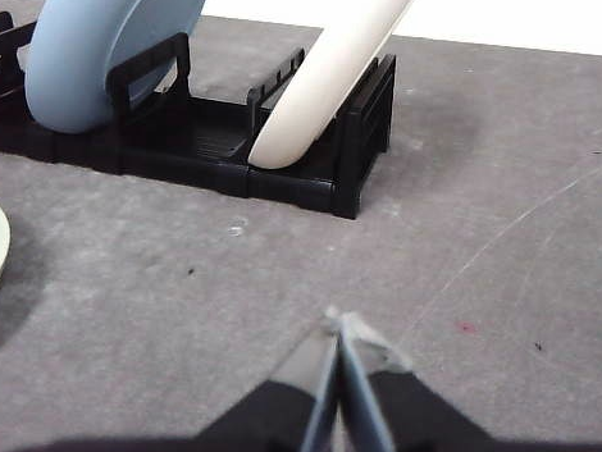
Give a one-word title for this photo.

Rack

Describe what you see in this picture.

A black rack holds a blue dish and a cream dish on a mottled grey surface, with the tips of a gripper in the foreground.

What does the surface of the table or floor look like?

Mottled grey with scuffs

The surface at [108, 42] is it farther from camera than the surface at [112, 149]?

no

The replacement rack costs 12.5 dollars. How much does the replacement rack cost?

12.5 dollars

